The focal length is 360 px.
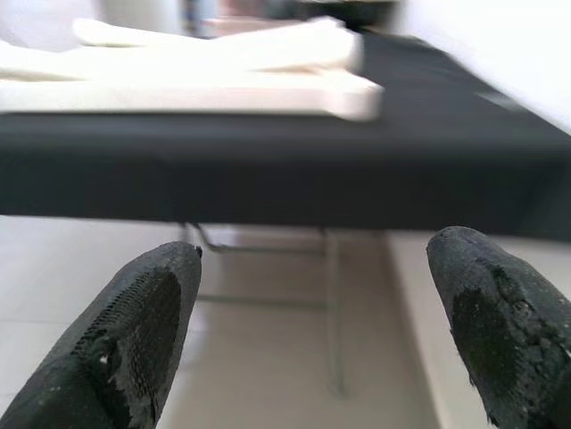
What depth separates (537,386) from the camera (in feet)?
0.198

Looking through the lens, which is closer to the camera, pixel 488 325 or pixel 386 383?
pixel 488 325

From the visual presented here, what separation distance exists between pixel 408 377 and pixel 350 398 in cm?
14.7

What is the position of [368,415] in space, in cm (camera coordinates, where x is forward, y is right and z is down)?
(77.6, 18.2, 44.0)

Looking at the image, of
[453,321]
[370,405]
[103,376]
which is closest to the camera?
[103,376]

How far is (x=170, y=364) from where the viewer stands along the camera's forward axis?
7.8 cm

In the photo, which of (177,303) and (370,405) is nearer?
(177,303)

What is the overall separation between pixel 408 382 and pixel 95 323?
2.974ft

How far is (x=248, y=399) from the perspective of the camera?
2.675 ft

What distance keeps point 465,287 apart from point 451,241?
0.046 ft

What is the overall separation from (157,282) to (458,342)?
2.71 inches

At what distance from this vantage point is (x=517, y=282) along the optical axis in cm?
6.7

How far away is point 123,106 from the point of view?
0.487 m

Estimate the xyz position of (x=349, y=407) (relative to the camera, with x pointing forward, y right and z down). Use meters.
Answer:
(0.790, 0.144, 0.432)

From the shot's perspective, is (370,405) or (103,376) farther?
(370,405)

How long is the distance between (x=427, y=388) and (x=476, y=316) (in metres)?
0.875

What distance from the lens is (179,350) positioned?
83 millimetres

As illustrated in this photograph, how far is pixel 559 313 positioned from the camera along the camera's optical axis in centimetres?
6.1

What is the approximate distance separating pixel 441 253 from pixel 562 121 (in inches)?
16.08

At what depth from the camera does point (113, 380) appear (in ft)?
0.198

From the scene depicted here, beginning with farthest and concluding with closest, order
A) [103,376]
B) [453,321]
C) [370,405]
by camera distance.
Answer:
[370,405] → [453,321] → [103,376]

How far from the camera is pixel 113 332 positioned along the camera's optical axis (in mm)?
62

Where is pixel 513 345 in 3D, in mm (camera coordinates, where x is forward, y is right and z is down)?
(65, 41, 24)
